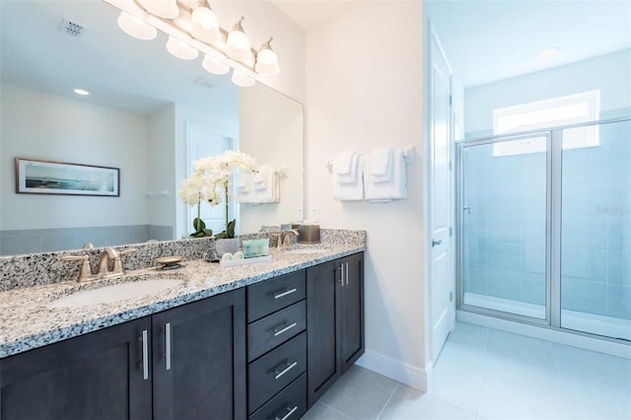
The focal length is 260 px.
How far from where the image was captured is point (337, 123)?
2.03m

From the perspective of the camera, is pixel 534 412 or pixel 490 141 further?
pixel 490 141

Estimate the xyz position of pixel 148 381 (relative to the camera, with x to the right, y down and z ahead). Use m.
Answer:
(-0.48, 0.49, 0.76)

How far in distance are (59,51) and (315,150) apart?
1497 mm

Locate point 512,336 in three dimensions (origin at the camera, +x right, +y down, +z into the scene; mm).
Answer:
(1746, 1125, 2344)

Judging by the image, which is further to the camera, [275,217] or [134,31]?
[275,217]

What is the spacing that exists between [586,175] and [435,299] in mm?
2029

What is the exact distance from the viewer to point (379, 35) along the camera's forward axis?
1.84m

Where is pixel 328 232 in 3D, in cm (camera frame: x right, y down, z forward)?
(10, 17, 205)

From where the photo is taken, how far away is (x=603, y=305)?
244cm

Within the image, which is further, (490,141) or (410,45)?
(490,141)

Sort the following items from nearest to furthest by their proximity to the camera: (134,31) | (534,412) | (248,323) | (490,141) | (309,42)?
(248,323)
(134,31)
(534,412)
(309,42)
(490,141)

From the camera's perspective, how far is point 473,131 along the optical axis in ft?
10.3

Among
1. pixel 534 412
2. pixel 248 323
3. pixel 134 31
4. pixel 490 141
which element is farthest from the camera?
pixel 490 141

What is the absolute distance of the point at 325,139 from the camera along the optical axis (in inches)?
82.1

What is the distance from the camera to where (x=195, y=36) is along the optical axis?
4.70 ft

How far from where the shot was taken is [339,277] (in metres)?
1.61

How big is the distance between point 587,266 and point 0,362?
3796 mm

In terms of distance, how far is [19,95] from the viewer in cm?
93

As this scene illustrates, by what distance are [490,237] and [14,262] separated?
12.1ft

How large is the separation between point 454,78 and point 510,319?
2.41 meters

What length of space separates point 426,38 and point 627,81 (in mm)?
2184

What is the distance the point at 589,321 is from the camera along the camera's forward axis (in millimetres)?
2338
